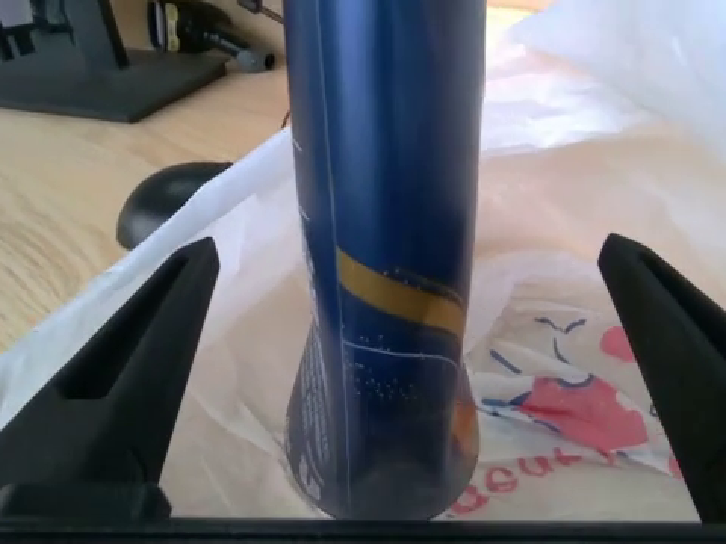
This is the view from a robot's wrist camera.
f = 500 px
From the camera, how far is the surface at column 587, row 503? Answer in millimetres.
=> 162 mm
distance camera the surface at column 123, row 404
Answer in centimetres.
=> 7 cm
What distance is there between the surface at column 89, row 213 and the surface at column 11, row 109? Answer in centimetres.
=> 24 cm
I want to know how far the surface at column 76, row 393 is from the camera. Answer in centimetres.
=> 8 cm
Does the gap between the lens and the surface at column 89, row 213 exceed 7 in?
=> yes
